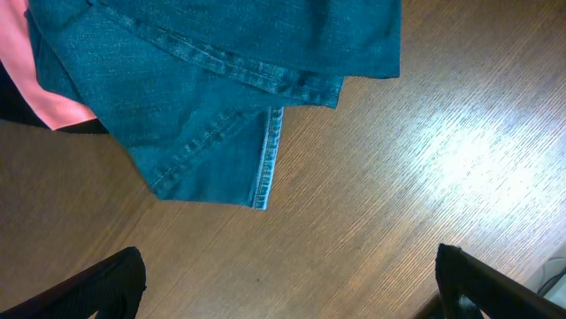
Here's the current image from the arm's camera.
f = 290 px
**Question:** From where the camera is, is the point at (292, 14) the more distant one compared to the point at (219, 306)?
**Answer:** no

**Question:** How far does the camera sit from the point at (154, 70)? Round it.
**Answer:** around 21 cm

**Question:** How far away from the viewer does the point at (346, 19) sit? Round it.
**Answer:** around 23 cm

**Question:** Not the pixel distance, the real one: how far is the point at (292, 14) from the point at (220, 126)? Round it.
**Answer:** around 12 cm

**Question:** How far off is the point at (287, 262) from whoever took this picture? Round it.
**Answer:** around 31 cm

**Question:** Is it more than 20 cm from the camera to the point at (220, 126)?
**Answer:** yes

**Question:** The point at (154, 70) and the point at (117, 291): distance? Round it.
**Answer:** around 17 cm

